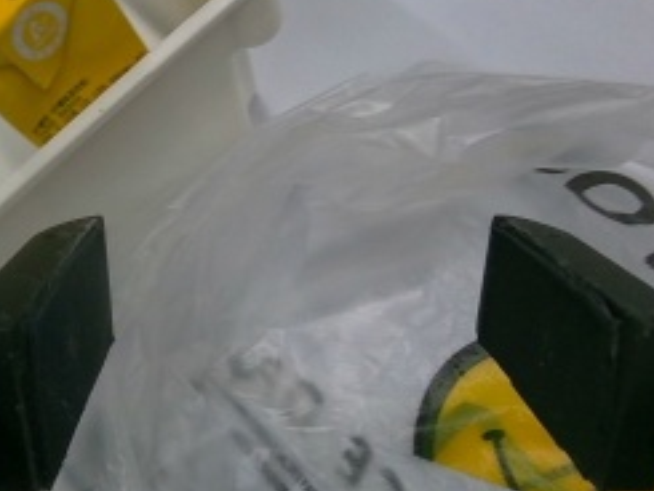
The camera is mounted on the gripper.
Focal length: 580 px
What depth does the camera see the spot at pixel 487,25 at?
about 228 millimeters
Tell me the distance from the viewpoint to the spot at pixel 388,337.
about 193 millimeters
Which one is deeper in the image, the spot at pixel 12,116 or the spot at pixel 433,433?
the spot at pixel 433,433
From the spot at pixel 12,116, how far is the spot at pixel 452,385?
about 149 millimeters
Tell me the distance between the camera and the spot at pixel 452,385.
about 187 millimeters
